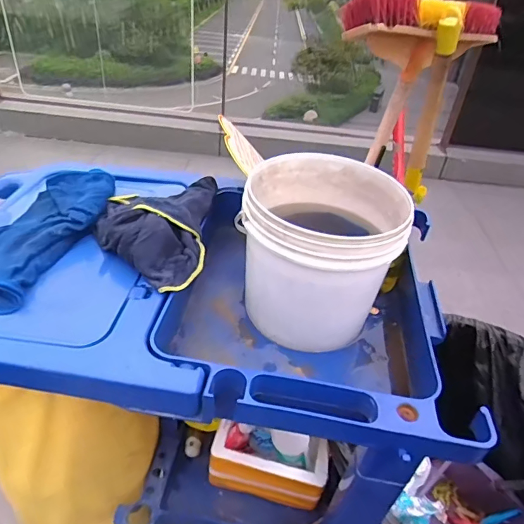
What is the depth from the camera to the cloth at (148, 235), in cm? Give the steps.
Edges: (94, 235), (202, 235)
True size across the line of sight ~ 15.3 cm
Size in the image = 202 - 94 = 108 px
Focal length ~ 450 px
Depth = focal length * true size / size in the image = 450 * 15.3 / 108 = 63.8 cm
